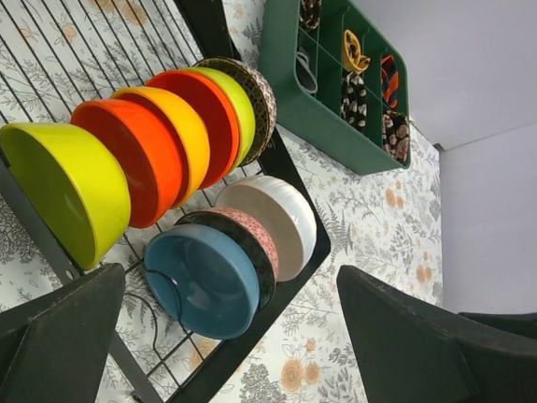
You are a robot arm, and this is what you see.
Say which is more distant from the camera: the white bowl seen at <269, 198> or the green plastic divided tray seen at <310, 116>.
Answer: The green plastic divided tray
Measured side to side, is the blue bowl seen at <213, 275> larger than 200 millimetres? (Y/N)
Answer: N
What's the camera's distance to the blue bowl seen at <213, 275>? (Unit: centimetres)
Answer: 36 centimetres
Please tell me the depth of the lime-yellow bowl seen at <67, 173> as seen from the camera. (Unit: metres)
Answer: 0.22 metres
